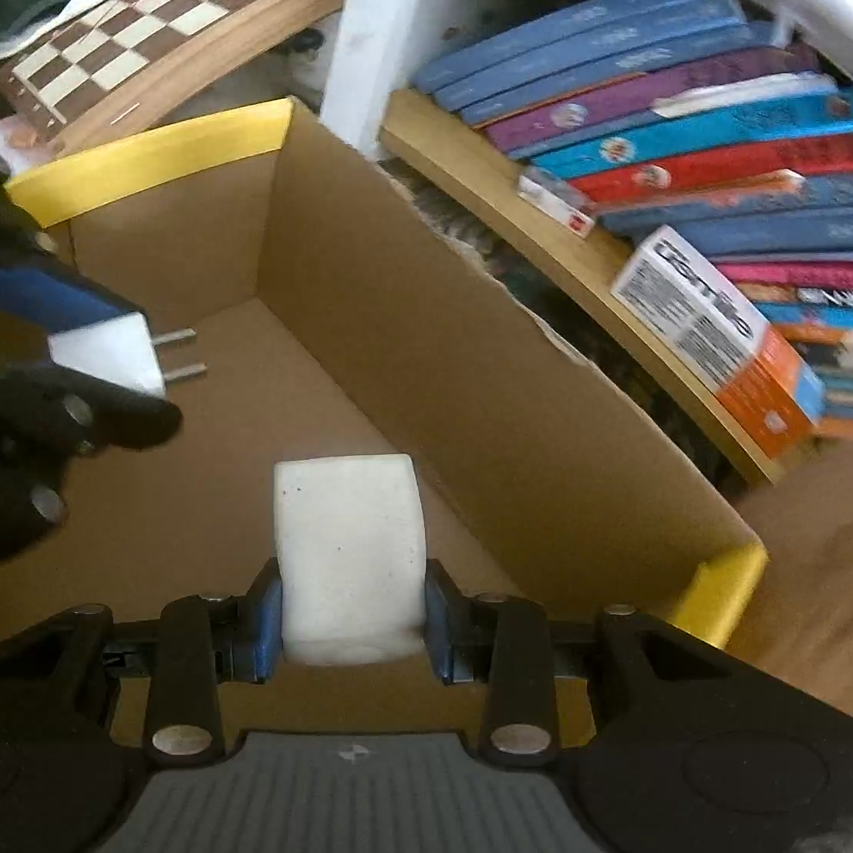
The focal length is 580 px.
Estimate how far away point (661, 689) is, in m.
0.061
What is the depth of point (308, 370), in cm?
27.5
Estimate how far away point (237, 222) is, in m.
0.240
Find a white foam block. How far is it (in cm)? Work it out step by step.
Pixel: (350, 526)
Opposite edges: (280, 565), (425, 555)
Size in pixels = √((425 - 280)² + (565 - 555)²) = 145 px
Physical size ≈ 3.4 cm
Distance from the camera = focal length × physical size / size in pixels = 580 × 3.4 / 145 = 13.6 cm
